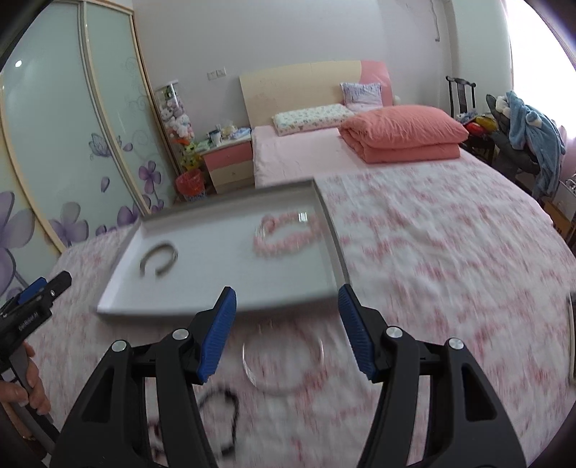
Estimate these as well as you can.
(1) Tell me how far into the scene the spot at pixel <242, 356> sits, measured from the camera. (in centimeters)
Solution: Maybe 17.7 centimeters.
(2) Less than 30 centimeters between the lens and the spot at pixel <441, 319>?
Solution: Yes
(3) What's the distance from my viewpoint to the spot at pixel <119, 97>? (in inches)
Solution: I'd say 43.4 inches.
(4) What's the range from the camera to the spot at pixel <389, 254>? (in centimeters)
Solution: Maybe 23.7 centimeters.
